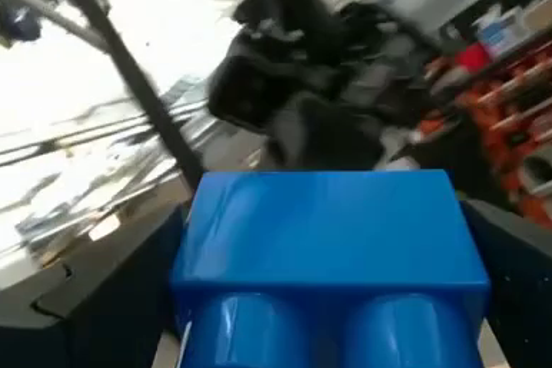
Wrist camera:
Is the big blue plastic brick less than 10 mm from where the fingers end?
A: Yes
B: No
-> B
